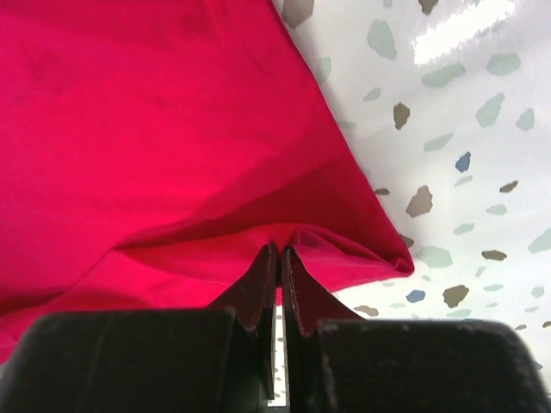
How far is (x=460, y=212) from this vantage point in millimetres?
185

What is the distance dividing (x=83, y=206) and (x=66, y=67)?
0.331 ft

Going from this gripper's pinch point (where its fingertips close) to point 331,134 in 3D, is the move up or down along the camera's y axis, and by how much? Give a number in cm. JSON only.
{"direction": "up", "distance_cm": 5.6}

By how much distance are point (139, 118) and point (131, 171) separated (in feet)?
0.133

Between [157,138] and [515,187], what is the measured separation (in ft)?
0.629

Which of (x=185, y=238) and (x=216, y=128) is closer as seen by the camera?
(x=216, y=128)

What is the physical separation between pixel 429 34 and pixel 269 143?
0.087m

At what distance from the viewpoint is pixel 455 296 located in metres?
0.233

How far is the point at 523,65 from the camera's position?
5.21 inches

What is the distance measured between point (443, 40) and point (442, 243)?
0.383 ft

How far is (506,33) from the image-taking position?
127 mm

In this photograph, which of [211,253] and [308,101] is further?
[211,253]

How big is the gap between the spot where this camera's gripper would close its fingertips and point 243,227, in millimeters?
78

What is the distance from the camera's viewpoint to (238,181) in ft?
0.659

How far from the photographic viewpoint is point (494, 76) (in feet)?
0.449

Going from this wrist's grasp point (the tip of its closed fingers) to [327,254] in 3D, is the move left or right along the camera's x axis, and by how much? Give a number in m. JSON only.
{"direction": "right", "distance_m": 0.028}

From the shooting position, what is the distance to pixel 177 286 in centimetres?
27.1

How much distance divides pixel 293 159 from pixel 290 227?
1.85 inches

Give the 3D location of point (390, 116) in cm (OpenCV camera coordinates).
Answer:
(5.0, -4.4, 15.7)

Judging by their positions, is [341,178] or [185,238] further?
[185,238]

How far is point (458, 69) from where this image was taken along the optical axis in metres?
0.138

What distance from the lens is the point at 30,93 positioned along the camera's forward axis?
0.184m

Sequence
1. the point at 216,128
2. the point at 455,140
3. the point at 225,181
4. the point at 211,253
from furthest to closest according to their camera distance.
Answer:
the point at 211,253 → the point at 225,181 → the point at 216,128 → the point at 455,140

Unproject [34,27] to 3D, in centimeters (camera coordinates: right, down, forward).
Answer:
(-11.6, -8.6, 15.6)

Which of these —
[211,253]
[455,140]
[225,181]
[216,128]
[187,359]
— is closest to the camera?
[187,359]

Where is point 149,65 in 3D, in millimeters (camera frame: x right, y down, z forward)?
(-64, -71, 163)

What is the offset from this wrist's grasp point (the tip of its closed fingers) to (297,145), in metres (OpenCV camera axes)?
(0.009, -0.052, 0.028)
